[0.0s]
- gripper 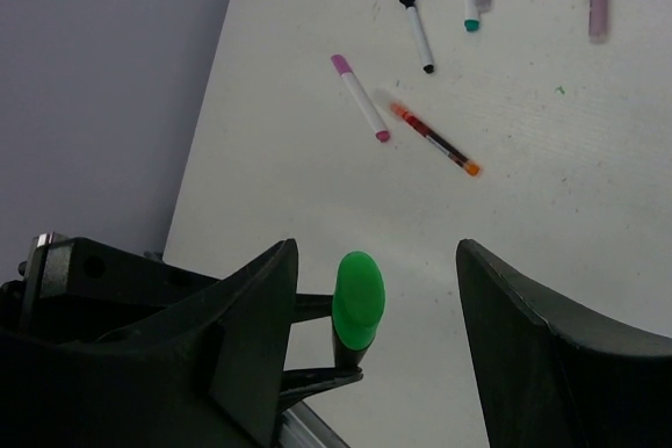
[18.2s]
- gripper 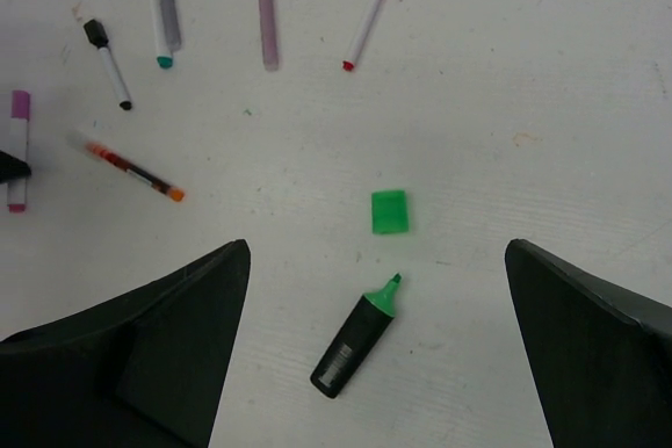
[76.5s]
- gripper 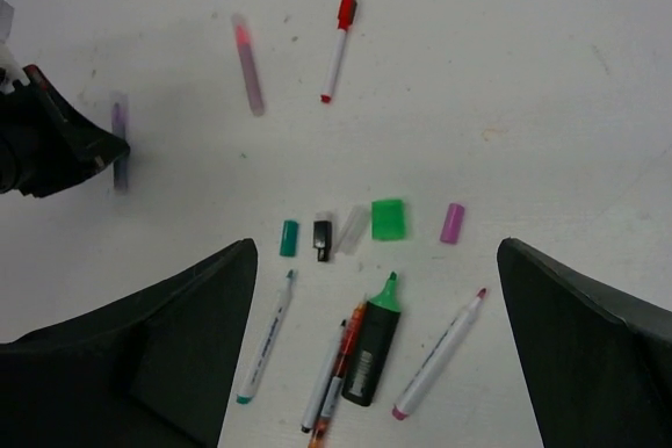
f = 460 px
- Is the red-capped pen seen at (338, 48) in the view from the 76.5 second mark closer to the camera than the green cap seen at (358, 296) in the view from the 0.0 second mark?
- No
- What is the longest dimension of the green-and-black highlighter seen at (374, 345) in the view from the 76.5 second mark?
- 3.9 in
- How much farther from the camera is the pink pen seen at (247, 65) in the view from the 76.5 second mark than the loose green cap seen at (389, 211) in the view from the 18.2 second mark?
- 4.3 in
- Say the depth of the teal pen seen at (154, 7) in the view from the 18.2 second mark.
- 16.7 in
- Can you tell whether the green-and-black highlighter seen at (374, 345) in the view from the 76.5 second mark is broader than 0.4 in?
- Yes
